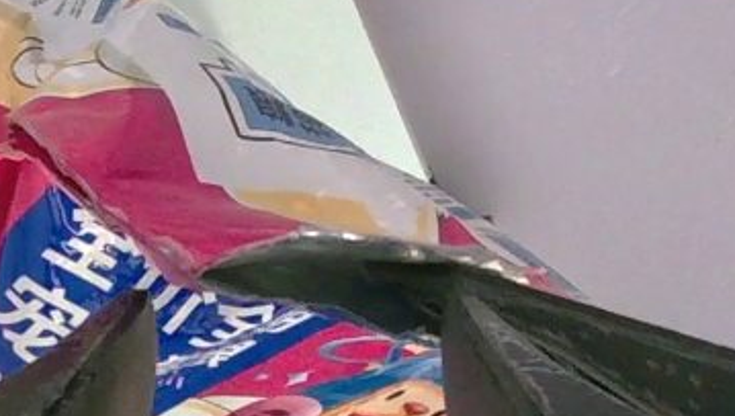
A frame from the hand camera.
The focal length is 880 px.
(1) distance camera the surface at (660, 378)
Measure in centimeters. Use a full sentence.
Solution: The camera sees the surface at (660, 378) at a depth of 14 centimeters.
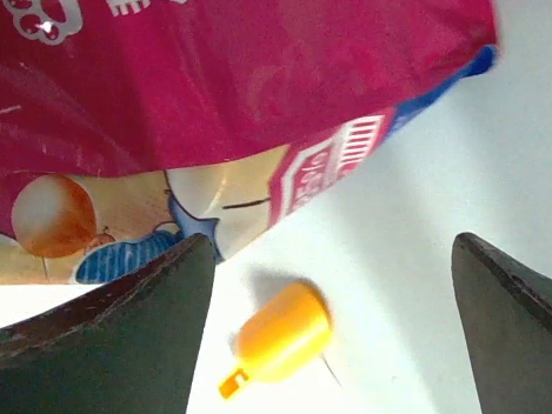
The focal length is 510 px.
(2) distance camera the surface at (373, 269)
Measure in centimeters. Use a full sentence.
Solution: The camera sees the surface at (373, 269) at a depth of 32 centimeters.
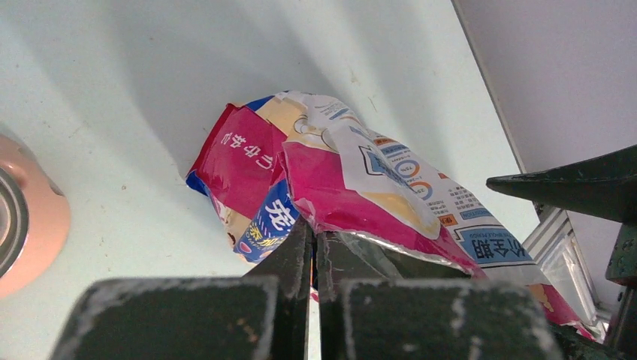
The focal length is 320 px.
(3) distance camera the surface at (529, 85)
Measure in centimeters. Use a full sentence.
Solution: The camera sees the surface at (529, 85) at a depth of 60 centimeters.
